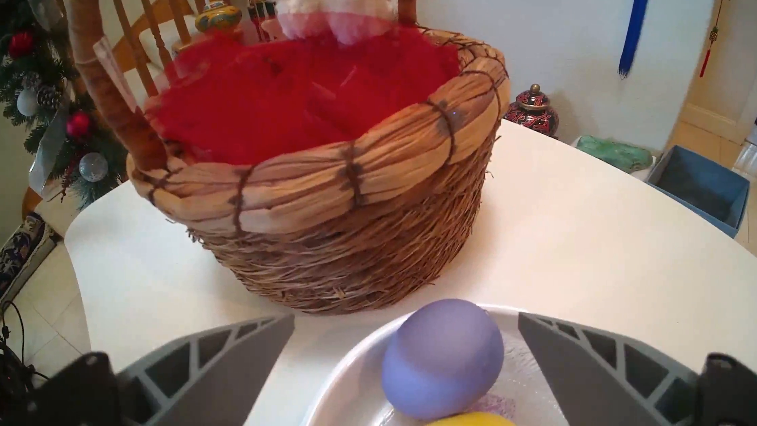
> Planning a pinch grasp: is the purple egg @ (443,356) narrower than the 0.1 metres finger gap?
Yes
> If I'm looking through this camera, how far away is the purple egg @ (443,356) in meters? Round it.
Around 0.11 metres
